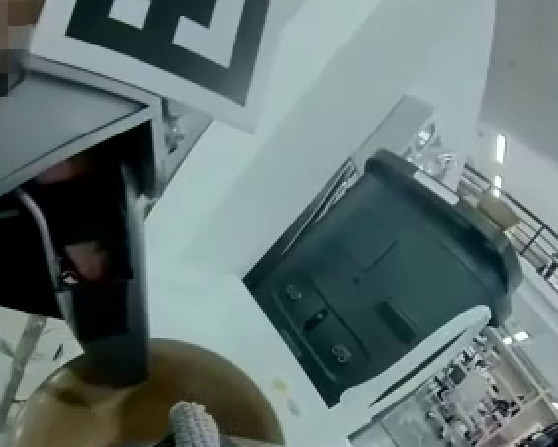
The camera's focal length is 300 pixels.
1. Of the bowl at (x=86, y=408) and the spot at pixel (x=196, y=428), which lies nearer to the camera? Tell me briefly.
The spot at pixel (x=196, y=428) is closest.
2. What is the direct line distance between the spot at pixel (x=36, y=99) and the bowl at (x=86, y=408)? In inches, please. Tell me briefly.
It comes to 5.2 inches.
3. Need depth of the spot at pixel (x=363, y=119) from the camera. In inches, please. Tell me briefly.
Maybe 28.3 inches.
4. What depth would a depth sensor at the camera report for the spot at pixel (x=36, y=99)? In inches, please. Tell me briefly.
That's 2.5 inches.
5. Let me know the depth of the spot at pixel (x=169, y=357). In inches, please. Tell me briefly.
It's roughly 5.3 inches from the lens.
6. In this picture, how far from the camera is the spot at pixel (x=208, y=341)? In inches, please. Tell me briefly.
Depth: 21.2 inches.
